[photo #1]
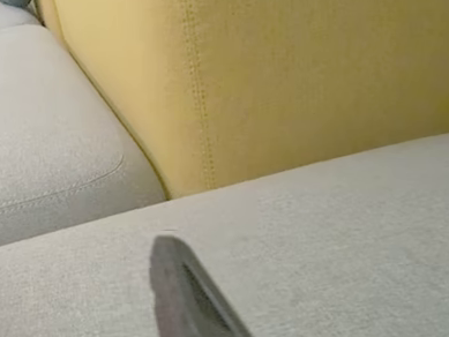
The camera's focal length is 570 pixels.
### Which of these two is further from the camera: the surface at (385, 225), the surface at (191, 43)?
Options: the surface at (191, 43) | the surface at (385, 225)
the surface at (191, 43)

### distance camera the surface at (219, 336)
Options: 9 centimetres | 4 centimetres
9 centimetres

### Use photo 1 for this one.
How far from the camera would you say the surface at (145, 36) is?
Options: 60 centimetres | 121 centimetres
60 centimetres

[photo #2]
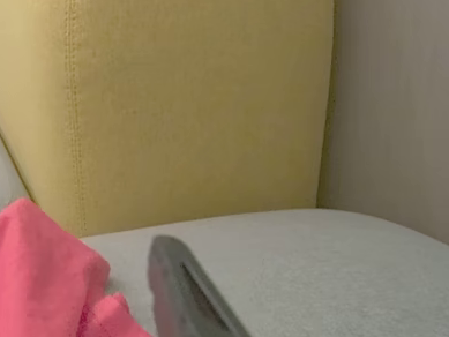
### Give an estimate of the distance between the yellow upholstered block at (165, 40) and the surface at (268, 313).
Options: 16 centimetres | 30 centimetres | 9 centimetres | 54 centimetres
30 centimetres

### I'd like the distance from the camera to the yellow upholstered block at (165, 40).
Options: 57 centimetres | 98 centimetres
57 centimetres

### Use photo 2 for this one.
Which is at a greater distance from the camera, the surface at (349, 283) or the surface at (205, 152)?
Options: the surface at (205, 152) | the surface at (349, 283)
the surface at (205, 152)

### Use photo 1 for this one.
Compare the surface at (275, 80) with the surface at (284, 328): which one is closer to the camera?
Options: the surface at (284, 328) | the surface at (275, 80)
the surface at (284, 328)

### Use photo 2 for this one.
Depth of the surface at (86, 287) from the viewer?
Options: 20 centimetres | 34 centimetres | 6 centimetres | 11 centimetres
34 centimetres

